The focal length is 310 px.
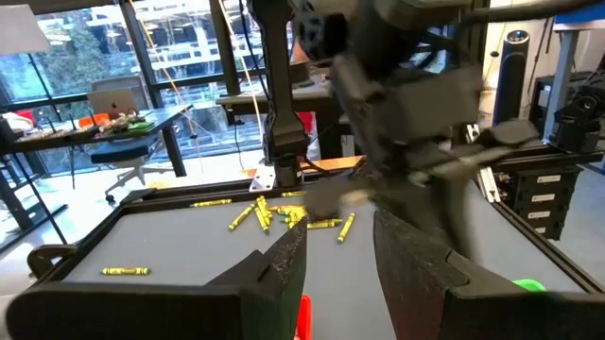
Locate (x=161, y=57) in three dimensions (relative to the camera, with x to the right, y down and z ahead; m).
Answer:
(-1.495, -1.203, 3.151)

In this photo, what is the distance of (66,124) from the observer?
2031 millimetres

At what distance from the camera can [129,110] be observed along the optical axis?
6.939ft

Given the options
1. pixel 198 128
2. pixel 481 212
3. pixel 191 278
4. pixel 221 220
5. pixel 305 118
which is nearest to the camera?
pixel 191 278

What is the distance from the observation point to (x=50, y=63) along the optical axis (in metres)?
3.012

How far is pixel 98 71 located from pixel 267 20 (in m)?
3.443

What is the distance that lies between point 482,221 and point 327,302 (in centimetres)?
29.4

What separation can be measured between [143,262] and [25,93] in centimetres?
372.9

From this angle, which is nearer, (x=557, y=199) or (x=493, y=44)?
(x=557, y=199)

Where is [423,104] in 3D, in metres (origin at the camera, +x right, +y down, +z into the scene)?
(0.072, -0.042, 0.188)

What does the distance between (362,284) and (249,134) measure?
292.5 cm

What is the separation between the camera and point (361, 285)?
1.315ft

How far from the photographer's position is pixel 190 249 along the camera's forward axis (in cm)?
51.3

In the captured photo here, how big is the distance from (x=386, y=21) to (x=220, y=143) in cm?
312.5

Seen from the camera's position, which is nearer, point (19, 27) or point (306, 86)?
point (306, 86)

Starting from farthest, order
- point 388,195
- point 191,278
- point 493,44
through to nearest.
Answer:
point 493,44 > point 191,278 > point 388,195

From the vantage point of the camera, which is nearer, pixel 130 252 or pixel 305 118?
pixel 130 252

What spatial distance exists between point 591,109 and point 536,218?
9.39 inches

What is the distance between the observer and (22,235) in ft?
7.737

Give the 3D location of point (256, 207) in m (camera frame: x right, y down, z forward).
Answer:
(-0.097, 0.068, 0.612)

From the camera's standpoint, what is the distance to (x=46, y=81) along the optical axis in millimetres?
3056

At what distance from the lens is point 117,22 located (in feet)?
9.886

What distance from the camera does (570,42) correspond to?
2256 millimetres
